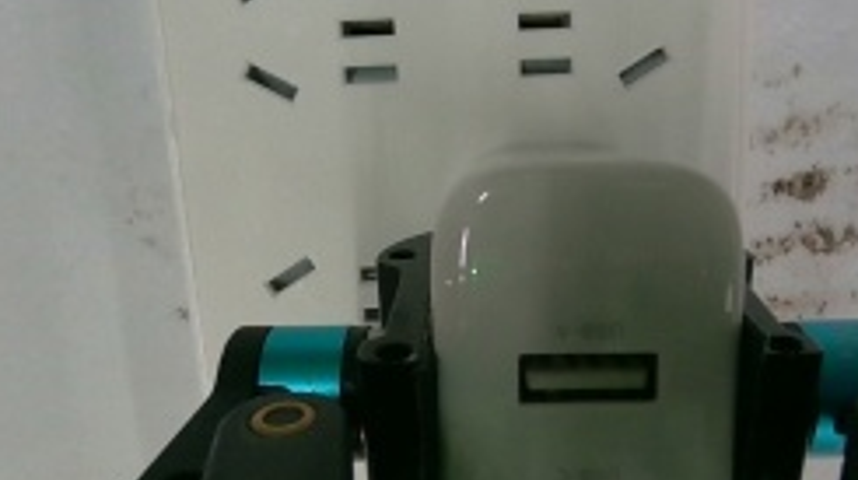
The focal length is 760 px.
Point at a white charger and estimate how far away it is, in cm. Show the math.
Position in the image: (590, 271)
Opposite edges: (439, 397), (733, 397)
Span in the image = 733 − 439 = 294 px
Physical span ≈ 3.3 cm
Depth = focal length × physical span ÷ span in the image = 760 × 3.3 ÷ 294 = 8.5 cm
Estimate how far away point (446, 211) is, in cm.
8.5
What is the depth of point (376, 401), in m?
0.082
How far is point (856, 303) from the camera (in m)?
0.150
